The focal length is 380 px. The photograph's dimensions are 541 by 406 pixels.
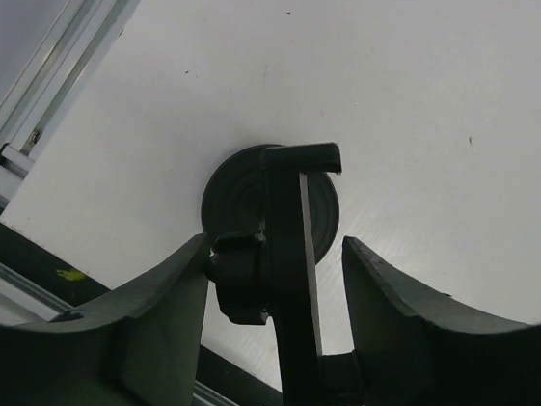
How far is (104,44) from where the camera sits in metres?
0.305

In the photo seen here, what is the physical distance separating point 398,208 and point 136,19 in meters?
0.262

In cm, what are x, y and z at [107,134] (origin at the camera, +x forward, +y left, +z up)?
(30.5, 13.0, 5.5)

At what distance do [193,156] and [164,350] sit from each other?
0.766 feet

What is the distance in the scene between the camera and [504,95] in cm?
31.2

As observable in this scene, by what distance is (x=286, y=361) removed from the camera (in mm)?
114

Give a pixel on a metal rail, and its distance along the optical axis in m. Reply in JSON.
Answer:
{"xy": [59, 68], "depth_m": 0.310}

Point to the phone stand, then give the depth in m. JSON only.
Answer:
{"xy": [247, 285], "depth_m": 0.120}

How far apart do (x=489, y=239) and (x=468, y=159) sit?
0.236ft

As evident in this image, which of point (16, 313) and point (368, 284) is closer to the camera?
point (368, 284)

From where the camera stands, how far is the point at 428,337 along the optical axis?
62 mm

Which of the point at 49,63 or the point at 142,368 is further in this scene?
the point at 49,63

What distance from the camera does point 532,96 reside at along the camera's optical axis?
12.32 inches

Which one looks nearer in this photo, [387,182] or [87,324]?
[87,324]

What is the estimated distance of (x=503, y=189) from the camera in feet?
1.041

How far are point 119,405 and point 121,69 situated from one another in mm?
287

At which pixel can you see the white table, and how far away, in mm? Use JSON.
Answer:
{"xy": [435, 107], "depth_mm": 311}

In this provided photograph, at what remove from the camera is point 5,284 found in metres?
0.310

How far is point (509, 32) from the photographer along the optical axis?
0.309 meters

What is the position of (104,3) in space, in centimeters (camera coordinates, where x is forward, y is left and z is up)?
(30.7, 13.4, 16.2)
